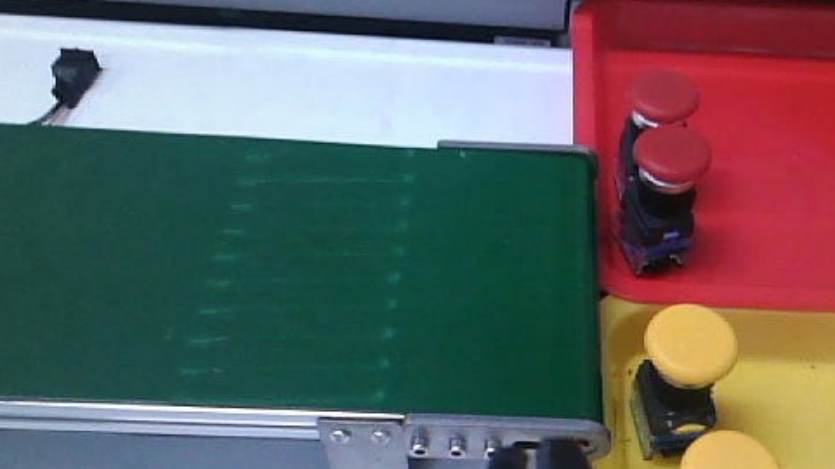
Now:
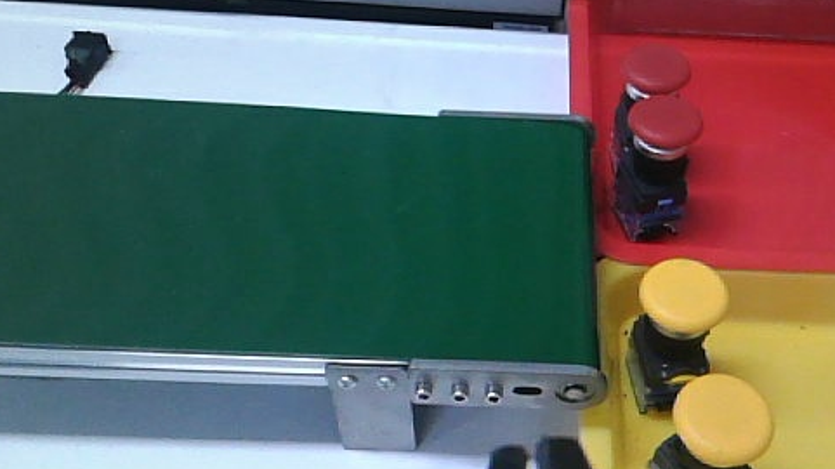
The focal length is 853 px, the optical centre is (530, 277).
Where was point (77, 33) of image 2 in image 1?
[64, 51]
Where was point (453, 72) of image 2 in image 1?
[453, 89]
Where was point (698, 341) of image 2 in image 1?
[705, 390]
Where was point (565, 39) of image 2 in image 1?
[568, 55]
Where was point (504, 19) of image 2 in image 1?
[505, 34]
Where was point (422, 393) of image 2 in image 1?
[418, 448]
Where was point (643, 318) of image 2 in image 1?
[648, 364]
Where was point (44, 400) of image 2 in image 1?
[29, 444]
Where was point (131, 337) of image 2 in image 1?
[114, 391]
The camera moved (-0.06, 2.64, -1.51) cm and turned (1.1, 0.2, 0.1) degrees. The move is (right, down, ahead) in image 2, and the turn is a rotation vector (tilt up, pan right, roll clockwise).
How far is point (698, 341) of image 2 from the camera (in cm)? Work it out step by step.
Match in image 1: (705, 390)
Lens distortion: small
Corrected for the turn = (705, 390) rotated by (-1.1, -0.2, -0.1) degrees = (703, 406)
Shift in y = 406 - 341 = 65 px
Pixels from centre = 406 - 277 = 129 px
Depth = (focal length * move down - pixels from centre * move ahead) / shift = (853 * 2.64 - 129 * (-1.51)) / 65 = (2251.92 - (-194.79)) / 65 = 2446.71 / 65 = 37.6 cm
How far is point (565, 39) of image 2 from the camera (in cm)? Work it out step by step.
Match in image 1: (568, 55)
Lens distortion: small
Corrected for the turn = (568, 55) rotated by (-1.1, -0.2, -0.1) degrees = (564, 72)
Shift in y = 72 - 39 = 33 px
Pixels from centre = 72 - 277 = -205 px
Depth = (focal length * move down - pixels from centre * move ahead) / shift = (853 * 2.64 - (-205) * (-1.51)) / 33 = (2251.92 - 309.55) / 33 = 1942.37 / 33 = 58.9 cm
